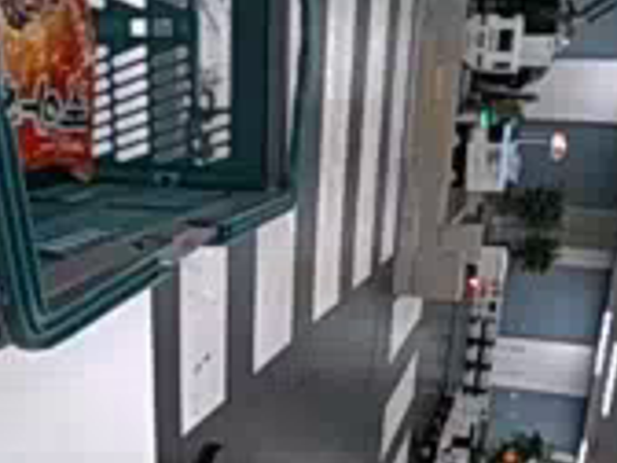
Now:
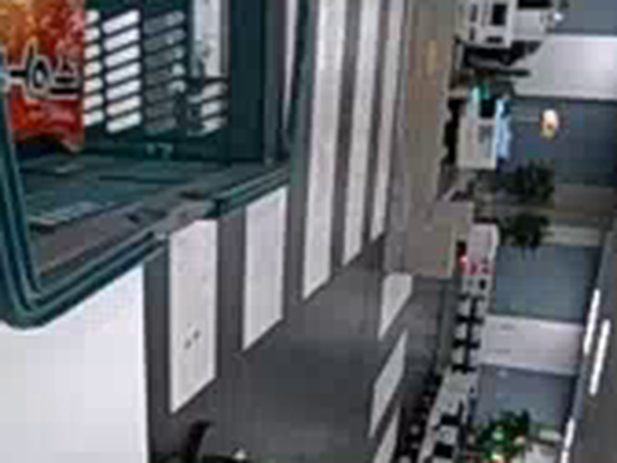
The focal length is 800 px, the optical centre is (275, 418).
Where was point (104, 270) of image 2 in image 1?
[111, 294]
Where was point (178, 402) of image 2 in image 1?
[188, 425]
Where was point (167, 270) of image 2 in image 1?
[177, 296]
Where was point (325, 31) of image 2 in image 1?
[333, 60]
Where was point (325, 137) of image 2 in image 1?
[333, 165]
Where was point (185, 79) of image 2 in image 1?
[191, 110]
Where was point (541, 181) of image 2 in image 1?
[550, 204]
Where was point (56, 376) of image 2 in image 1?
[66, 398]
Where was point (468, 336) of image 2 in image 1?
[479, 358]
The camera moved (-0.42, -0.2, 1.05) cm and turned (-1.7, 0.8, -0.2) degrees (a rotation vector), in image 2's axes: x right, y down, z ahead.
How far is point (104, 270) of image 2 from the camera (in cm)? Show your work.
In image 1: (111, 294)
Lens distortion: small
Without the rotation = (111, 294) rotated by (1.7, -0.8, 0.2) degrees = (99, 269)
Parallax in x = 99 - 104 = -5 px, too small to triangulate
Depth by eye ~ 26.6 cm
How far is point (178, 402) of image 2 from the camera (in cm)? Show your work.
In image 1: (188, 425)
Lens distortion: small
Without the rotation = (188, 425) rotated by (1.7, -0.8, 0.2) degrees = (177, 401)
Parallax in x = 177 - 178 = -1 px, too small to triangulate
Depth by eye ~ 279.5 cm
